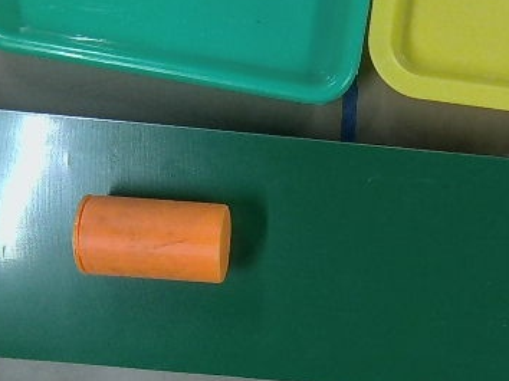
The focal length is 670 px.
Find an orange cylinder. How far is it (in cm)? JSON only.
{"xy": [135, 237], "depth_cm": 37.5}
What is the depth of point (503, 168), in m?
0.401
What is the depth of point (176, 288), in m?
0.412
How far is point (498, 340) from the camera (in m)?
0.417
